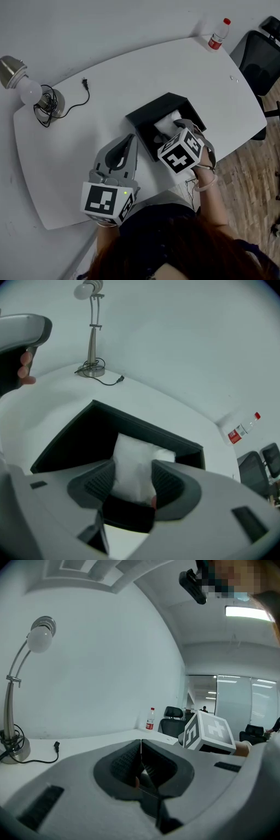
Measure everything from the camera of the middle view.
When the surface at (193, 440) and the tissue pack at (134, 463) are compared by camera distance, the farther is the surface at (193, 440).
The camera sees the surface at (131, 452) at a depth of 12 cm.
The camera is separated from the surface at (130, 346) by 35 cm.
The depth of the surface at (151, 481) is 10 cm.
